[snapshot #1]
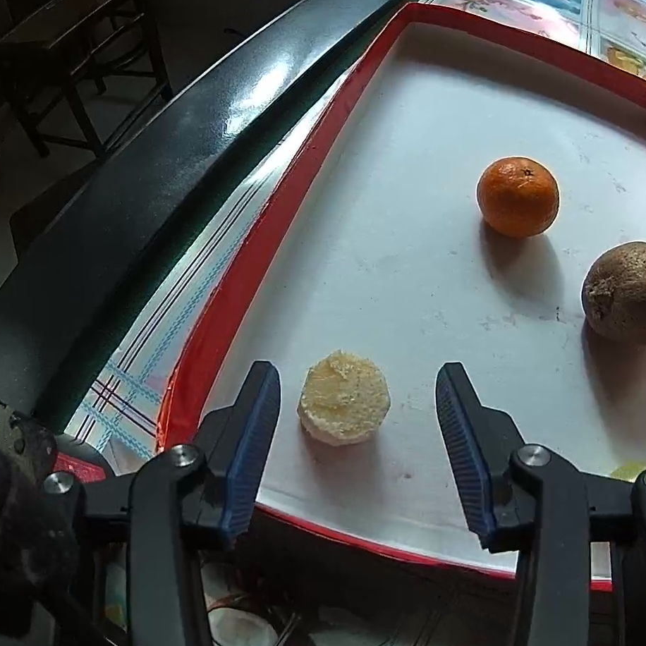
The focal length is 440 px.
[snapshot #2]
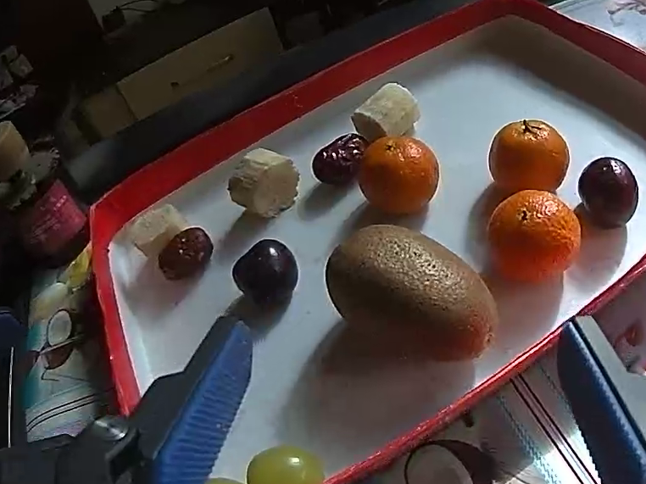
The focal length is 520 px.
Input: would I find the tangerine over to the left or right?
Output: Right
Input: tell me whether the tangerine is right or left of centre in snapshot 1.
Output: Right
